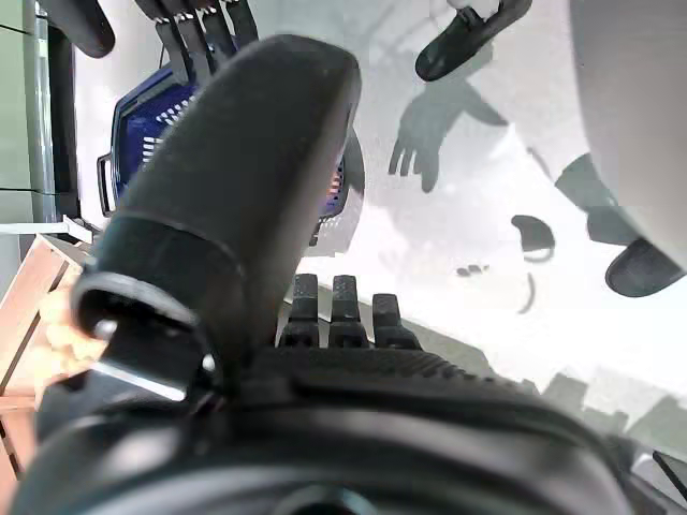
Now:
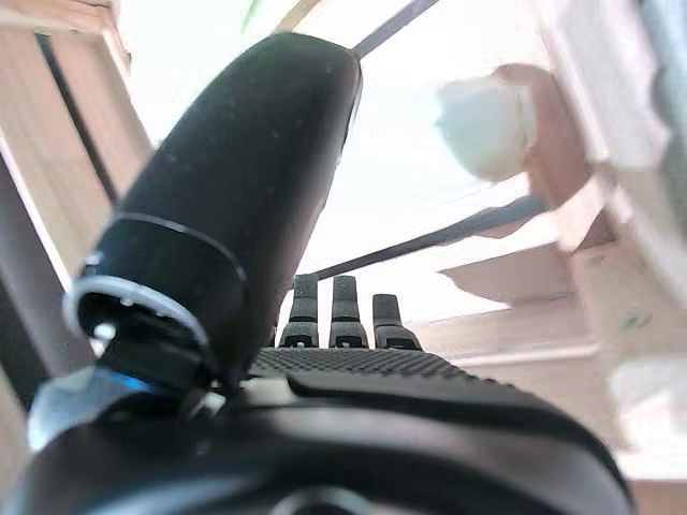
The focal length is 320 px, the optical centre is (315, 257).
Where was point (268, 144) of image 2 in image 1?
on the gripper
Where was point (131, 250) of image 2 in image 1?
on the gripper
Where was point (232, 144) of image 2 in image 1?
on the gripper
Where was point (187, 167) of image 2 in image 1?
on the gripper
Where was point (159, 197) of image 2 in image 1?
on the gripper
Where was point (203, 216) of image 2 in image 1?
on the gripper
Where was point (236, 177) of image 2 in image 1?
on the gripper
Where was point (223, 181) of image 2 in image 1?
on the gripper
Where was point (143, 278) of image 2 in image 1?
on the gripper
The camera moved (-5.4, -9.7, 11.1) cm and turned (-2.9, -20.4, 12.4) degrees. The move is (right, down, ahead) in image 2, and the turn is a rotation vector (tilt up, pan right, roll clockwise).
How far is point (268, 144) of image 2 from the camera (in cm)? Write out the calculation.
Same point in image 1: it moves with the camera, so can't triangulate
Estimated depth: about 6.5 cm
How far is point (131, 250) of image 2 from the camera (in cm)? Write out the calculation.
Same point in image 1: it moves with the camera, so can't triangulate
Estimated depth: about 5.0 cm
